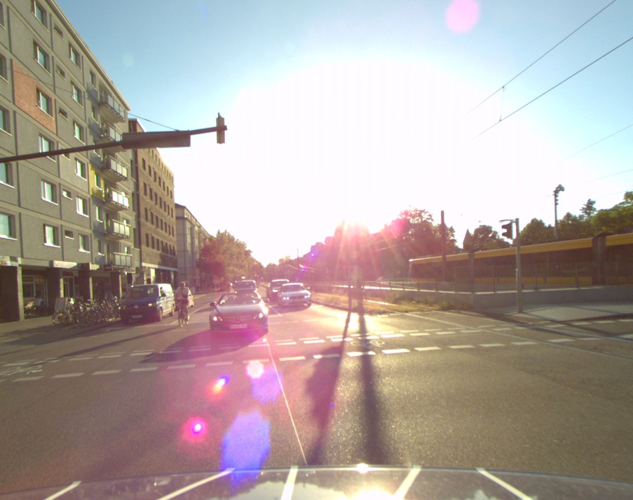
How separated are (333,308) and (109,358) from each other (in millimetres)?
12188

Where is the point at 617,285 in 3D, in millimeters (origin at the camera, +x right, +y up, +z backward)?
(13314, -1652, -17011)

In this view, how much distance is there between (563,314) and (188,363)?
1210 centimetres

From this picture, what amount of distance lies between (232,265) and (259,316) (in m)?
63.7

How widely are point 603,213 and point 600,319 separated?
76126mm

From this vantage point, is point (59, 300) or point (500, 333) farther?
point (59, 300)

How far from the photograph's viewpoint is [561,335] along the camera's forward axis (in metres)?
9.57

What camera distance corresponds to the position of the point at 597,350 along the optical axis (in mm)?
7687

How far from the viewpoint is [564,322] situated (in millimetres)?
11301

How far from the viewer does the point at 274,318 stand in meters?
16.5

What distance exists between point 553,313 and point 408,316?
485cm

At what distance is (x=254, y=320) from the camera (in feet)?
34.8

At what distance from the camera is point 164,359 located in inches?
324

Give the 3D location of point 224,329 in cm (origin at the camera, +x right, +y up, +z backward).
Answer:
(-272, -232, -1021)

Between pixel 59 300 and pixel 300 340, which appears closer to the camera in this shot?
pixel 300 340

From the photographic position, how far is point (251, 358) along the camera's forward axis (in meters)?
7.79

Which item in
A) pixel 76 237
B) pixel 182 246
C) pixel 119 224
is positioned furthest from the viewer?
pixel 182 246

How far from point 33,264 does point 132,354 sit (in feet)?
52.8

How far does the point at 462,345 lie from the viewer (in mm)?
8470

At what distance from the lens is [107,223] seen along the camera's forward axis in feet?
100

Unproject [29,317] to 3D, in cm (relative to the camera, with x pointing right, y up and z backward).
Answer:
(-1822, -427, -2152)

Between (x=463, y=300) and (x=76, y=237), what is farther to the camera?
(x=76, y=237)

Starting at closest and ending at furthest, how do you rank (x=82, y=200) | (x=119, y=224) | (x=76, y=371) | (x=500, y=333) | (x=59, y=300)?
(x=76, y=371) < (x=500, y=333) < (x=59, y=300) < (x=82, y=200) < (x=119, y=224)
